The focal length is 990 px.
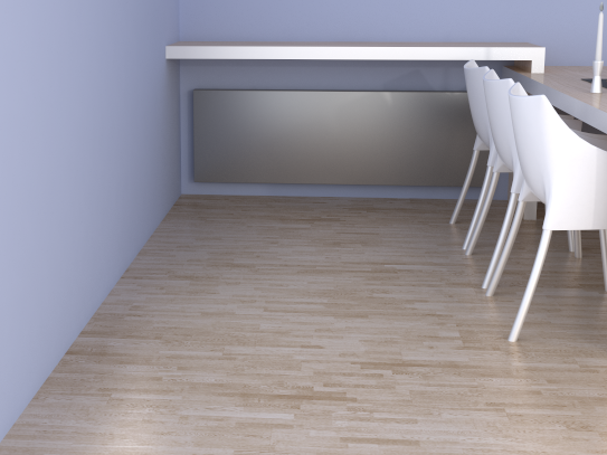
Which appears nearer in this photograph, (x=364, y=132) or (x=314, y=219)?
(x=314, y=219)

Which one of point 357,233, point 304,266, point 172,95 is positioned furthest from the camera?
point 172,95

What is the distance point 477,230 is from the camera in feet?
14.0

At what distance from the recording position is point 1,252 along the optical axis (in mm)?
2433

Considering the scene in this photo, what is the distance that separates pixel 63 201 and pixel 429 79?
2762 mm

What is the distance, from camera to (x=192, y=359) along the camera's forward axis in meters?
3.05

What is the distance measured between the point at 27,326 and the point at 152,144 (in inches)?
76.9

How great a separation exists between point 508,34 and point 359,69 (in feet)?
2.58

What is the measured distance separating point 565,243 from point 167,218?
1.87m

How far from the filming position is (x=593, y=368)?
3061 millimetres

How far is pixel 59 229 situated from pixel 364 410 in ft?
3.45

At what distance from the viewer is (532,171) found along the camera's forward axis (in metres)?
3.28

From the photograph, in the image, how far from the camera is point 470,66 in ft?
15.1

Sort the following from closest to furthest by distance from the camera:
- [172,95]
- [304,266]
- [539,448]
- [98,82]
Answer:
[539,448] → [98,82] → [304,266] → [172,95]

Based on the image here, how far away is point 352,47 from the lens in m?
4.78

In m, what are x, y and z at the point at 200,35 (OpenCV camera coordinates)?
(-0.55, -1.03, 5.24)

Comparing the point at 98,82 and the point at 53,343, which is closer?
the point at 53,343

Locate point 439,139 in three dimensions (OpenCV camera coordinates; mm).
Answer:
(714, -467, 5259)

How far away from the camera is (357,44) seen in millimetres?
5009

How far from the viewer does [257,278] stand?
3.90 metres

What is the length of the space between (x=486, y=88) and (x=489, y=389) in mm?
1405

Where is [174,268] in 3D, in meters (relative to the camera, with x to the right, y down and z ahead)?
(-0.52, 0.17, 4.01)

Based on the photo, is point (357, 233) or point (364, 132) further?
point (364, 132)
